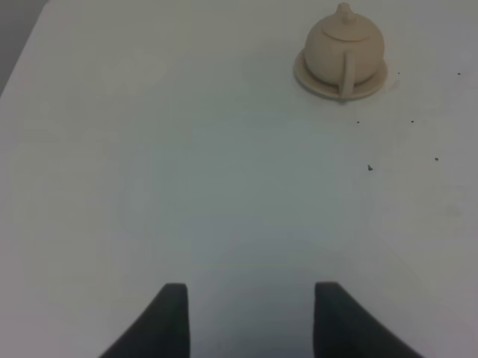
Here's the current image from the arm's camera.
> What width must the gripper clear to close on the teapot (centimetres)? Roughly is fine.
10
